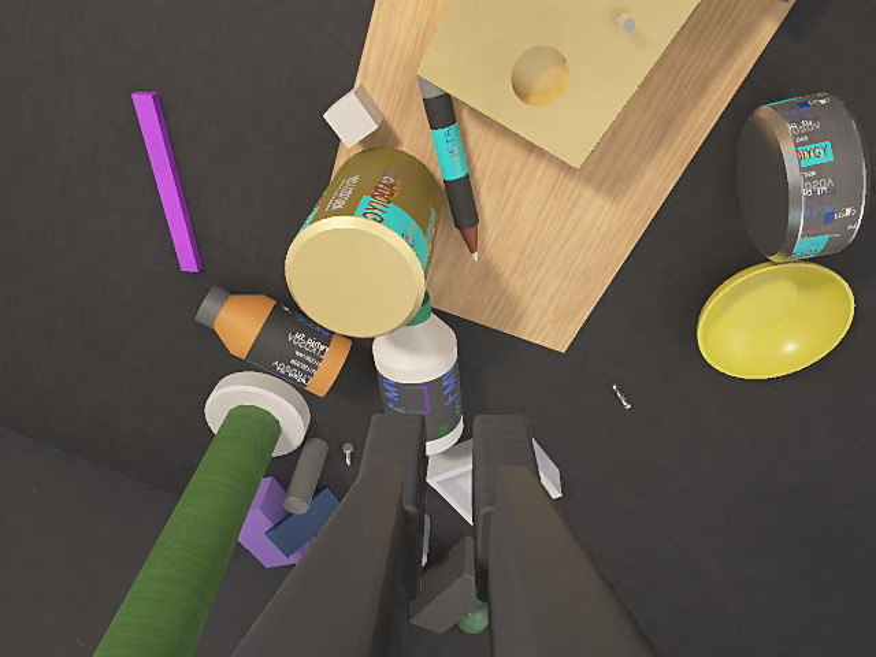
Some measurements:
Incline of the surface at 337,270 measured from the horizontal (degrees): 0°
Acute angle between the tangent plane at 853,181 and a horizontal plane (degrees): 20°
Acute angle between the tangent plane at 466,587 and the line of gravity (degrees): 90°
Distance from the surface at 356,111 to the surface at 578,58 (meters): 0.126 m
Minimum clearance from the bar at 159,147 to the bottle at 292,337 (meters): 0.017 m
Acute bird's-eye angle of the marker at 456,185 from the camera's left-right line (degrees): 76°
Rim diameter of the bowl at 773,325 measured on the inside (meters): 0.091 m
